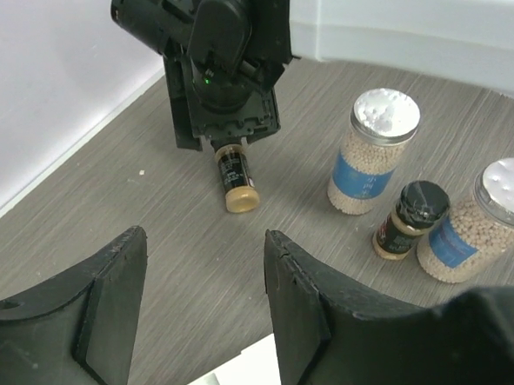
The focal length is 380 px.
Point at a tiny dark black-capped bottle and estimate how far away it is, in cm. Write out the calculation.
Location: (418, 211)
Edges: (395, 207), (423, 234)
Size in the image = √((423 − 395)² + (234 − 207)²) = 39 px
Physical size ≈ 3.6 cm
Distance from the camera = focal length × physical size / size in the image = 380 × 3.6 / 39 = 35.1 cm
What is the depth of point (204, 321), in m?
0.404
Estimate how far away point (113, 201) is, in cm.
49.3
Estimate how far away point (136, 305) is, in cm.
12.6
